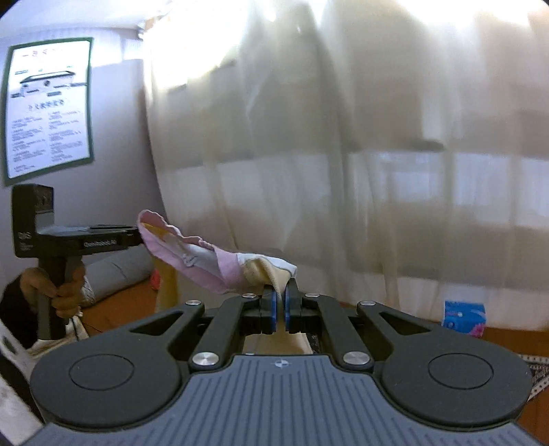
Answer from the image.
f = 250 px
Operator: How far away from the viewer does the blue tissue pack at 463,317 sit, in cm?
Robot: 53 centimeters
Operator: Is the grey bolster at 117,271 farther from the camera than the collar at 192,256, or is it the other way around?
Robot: The grey bolster
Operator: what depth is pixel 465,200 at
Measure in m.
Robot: 0.51 meters
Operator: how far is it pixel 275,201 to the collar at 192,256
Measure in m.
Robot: 0.74 meters
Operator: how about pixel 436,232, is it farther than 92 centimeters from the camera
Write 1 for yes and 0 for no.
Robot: 0
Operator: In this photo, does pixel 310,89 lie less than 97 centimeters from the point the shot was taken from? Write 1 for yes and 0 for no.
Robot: 1
